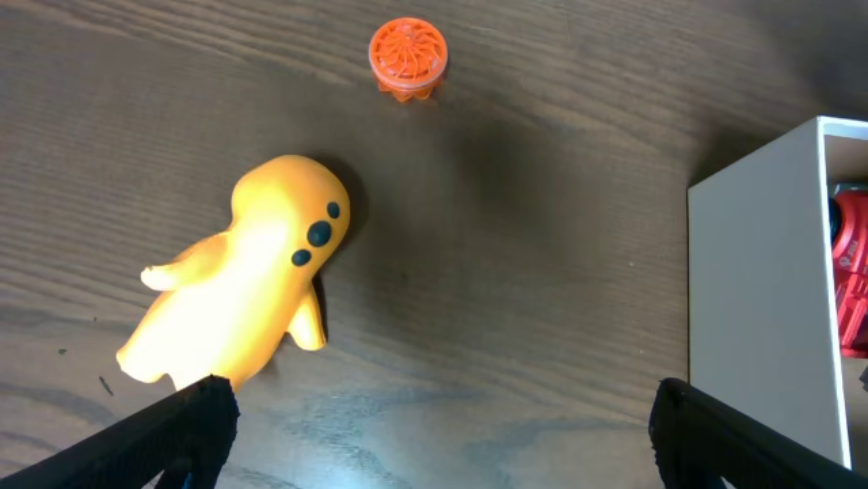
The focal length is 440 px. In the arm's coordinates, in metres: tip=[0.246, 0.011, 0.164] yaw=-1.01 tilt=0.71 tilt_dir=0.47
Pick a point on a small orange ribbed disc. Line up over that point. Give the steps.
Small orange ribbed disc: pixel (407, 59)
Going straight down, the gripper lands at: (412, 374)
Error right in the image ≈ -0.009 m
Error up in the image ≈ 0.197 m
Image right, in the arm's axes = (cos(yaw), sin(yaw)) = (cos(-1.01), sin(-1.01)) = (0.532, -0.847)
Image up, in the arm's axes = (-sin(yaw), cos(yaw)) = (0.847, 0.532)
Move = error right × image right + error up × image up = -0.009 × (0.532, -0.847) + 0.197 × (0.847, 0.532) = (0.162, 0.112) m
Goal = tip + move = (0.246, 0.011) + (0.162, 0.112) = (0.408, 0.123) m
Length of the move = √(0.162² + 0.112²) = 0.197 m
Lined up before the move (within 0.02 m)? 0.197 ≥ 0.02, so no
